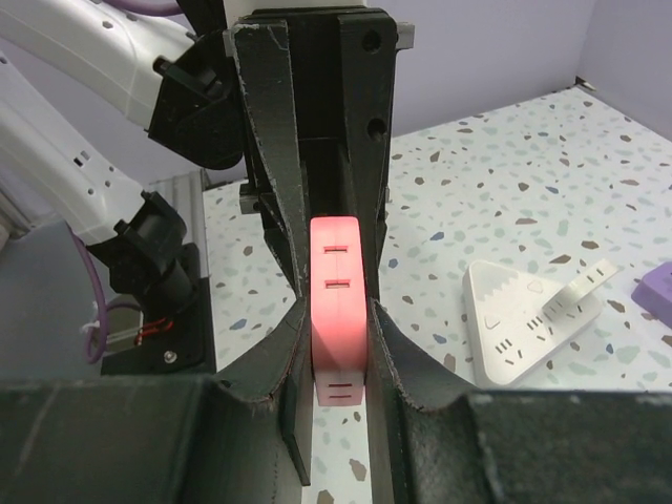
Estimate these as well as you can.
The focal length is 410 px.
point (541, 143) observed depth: 65.2 cm
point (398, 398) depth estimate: 6.5 cm
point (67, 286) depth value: 56.5 cm
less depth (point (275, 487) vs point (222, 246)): Point (275, 487)
